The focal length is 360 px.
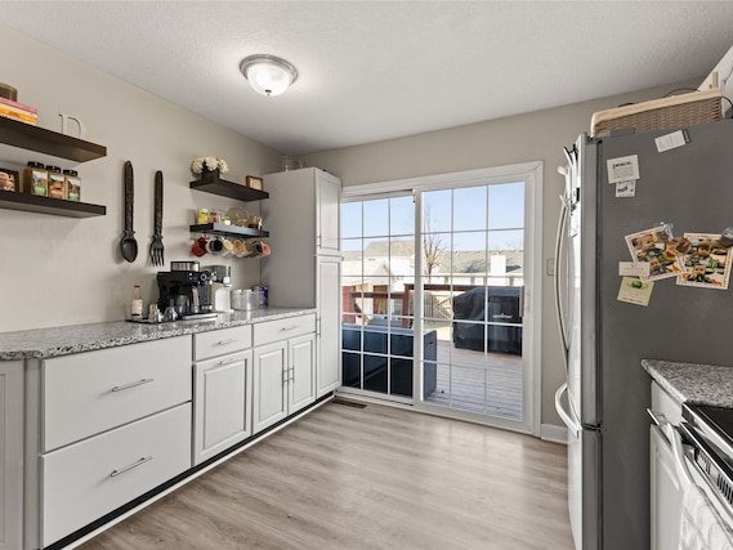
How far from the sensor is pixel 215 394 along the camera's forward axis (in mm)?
2219

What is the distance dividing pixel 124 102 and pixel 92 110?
23cm

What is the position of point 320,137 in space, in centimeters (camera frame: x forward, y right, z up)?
(329, -43, 125)

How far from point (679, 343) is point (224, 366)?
7.33 feet

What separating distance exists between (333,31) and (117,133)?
1.51 meters

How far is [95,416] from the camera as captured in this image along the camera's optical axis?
160cm

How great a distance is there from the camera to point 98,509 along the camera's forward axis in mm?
1605

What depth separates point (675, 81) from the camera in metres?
2.41

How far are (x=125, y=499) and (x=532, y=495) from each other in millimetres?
2108

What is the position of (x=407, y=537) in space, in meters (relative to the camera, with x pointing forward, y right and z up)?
(1.69, 0.19, -1.21)

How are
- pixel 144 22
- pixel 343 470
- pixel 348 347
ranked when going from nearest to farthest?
pixel 144 22 → pixel 343 470 → pixel 348 347

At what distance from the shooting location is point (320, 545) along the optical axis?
1632mm

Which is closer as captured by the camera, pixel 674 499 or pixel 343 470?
pixel 674 499

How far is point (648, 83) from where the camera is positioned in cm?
242

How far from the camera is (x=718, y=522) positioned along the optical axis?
805mm

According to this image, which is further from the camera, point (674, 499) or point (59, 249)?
point (59, 249)

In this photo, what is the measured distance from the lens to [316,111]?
277 cm

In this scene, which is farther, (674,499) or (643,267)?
(643,267)

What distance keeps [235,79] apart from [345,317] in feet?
7.40

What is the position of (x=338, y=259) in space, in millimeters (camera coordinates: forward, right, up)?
(3520, -283, 150)

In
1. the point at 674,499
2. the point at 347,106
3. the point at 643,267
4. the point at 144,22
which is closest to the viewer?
the point at 674,499

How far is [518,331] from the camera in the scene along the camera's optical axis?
293cm

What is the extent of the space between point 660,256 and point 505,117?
1.97 meters
